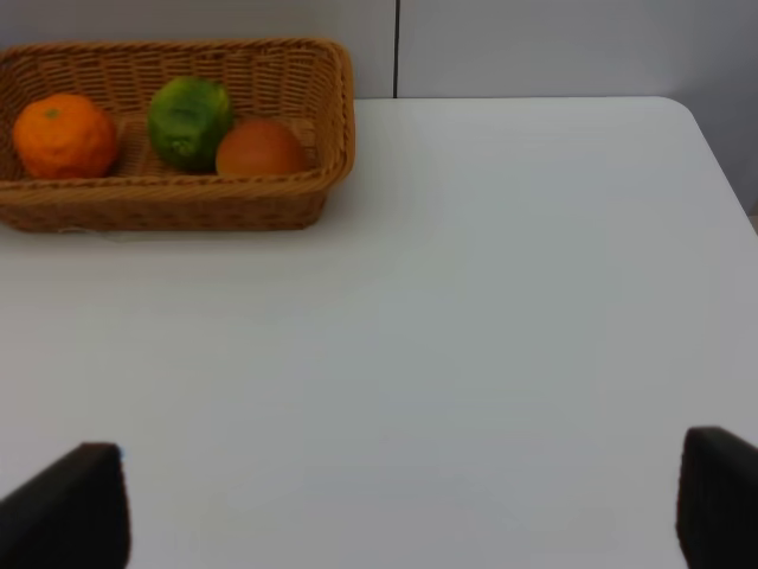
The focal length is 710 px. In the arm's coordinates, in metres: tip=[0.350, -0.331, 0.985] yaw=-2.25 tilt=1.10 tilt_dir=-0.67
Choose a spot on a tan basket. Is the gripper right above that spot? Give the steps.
Tan basket: pixel (166, 204)
Where the gripper would land: below the picture
Error right in the picture ≈ -0.158 m
Error up in the picture ≈ 0.328 m
Picture right, in the arm's axes = (cos(yaw), sin(yaw)) = (cos(-2.25), sin(-2.25)) = (-0.628, -0.778)
Picture up, in the arm's axes = (-sin(yaw), cos(yaw)) = (0.778, -0.628)
Move = error right · picture right + error up · picture up = -0.158 · (-0.628, -0.778) + 0.328 · (0.778, -0.628) = (0.354, -0.083) m
New position = tip + move = (0.350, -0.331) + (0.354, -0.083) = (0.704, -0.414) m
Distance to move = √(0.354² + (-0.083)²) = 0.364 m
Lined up (within 0.02 m)? 0.364 ≥ 0.02, so no
